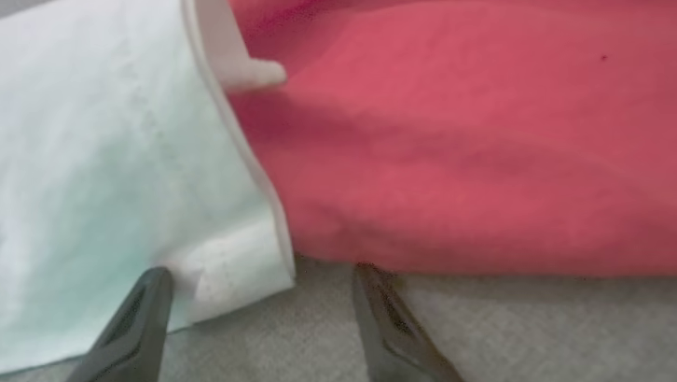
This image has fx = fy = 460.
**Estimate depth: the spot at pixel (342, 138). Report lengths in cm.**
11 centimeters.

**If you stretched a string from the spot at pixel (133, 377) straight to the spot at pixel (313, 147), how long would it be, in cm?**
6 centimeters.

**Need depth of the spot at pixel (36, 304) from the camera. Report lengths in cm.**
9 centimeters.

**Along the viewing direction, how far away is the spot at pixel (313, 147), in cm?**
11 centimeters.

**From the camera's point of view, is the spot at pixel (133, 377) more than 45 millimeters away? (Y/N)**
Y.

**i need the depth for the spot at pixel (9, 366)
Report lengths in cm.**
9 centimeters.

